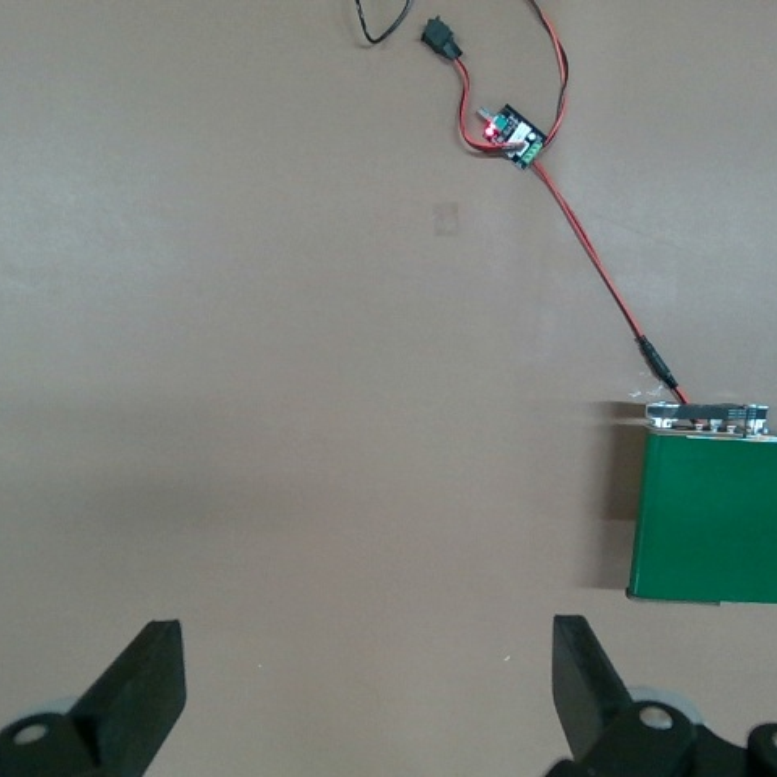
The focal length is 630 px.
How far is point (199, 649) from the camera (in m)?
0.62
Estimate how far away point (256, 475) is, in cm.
60.0
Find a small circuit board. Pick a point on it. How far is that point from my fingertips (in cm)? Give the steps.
Where the fingertips would meet: pixel (372, 632), depth ≈ 16.4 cm
Small circuit board: pixel (509, 128), depth ≈ 55.7 cm
Ahead = object depth - fingertip depth = 55.7 - 16.4 = 39.3 cm
Right of the fingertips ≈ 9.7 cm
Down from the fingertips ≈ -30.1 cm
Straight-line distance = sqrt(ahead^2 + right^2 + down^2) = sqrt(39.3^2 + 9.7^2 + (-30.1)^2) = 50.4 cm
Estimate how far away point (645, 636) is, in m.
0.64
